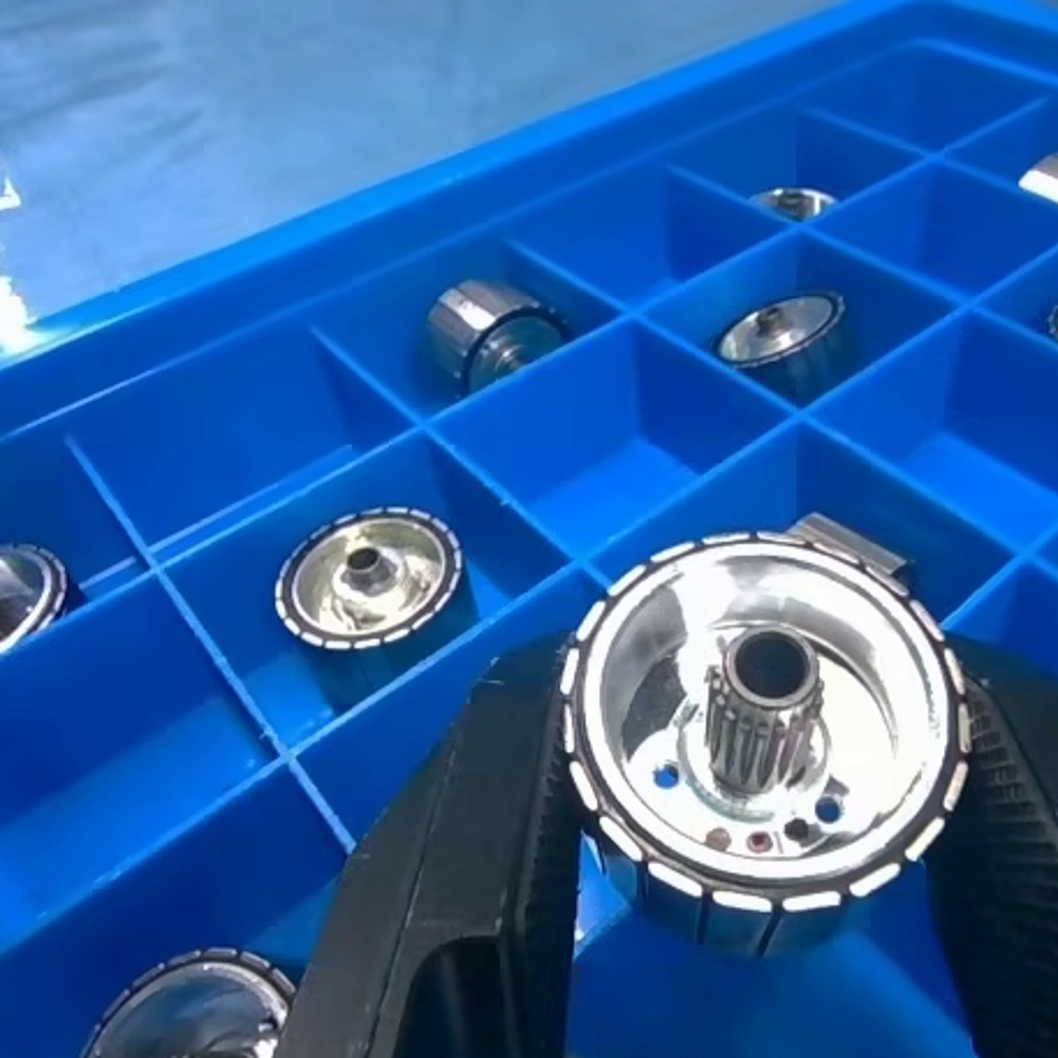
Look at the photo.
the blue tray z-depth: 17.2 centimeters
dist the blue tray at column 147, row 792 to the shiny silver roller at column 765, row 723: 14.4 centimeters
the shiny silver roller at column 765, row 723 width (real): 3.7 centimeters
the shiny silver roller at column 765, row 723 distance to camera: 7.6 centimeters
